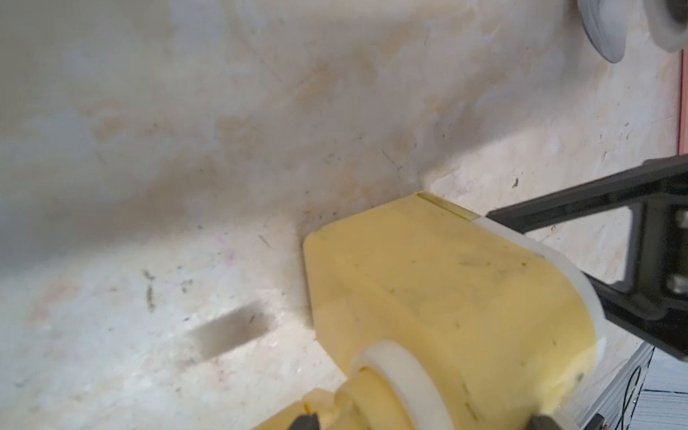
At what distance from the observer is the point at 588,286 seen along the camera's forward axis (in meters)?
0.099

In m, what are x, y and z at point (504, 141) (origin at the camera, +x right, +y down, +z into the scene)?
(0.081, -0.034, 0.175)

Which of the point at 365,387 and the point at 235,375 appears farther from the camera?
the point at 235,375

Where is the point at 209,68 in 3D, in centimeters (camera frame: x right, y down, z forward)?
(-3.3, -3.5, 10.0)

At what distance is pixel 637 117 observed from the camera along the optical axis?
25.6 cm

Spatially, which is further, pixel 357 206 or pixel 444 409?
pixel 357 206

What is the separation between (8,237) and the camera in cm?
9.3

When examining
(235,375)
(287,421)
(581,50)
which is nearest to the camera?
(287,421)

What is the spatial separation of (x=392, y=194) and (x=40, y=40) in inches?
4.11

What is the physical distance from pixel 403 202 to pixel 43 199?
0.322 feet

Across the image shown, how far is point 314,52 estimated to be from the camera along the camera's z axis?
0.369 feet

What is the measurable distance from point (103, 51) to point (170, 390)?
91mm

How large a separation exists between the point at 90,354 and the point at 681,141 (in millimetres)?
462

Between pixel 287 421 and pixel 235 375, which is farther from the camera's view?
pixel 235 375

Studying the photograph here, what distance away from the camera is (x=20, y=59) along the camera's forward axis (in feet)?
0.276

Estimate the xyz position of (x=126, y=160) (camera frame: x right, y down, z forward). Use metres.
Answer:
(-0.050, -0.012, 0.099)

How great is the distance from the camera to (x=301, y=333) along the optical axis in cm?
14.8

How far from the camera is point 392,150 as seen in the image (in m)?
0.140

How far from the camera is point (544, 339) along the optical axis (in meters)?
0.089

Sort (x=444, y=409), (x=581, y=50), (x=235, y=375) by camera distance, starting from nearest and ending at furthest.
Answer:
(x=444, y=409), (x=235, y=375), (x=581, y=50)

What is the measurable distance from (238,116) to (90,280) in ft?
0.171

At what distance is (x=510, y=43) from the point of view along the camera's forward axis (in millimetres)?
155

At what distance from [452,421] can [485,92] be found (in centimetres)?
12.6
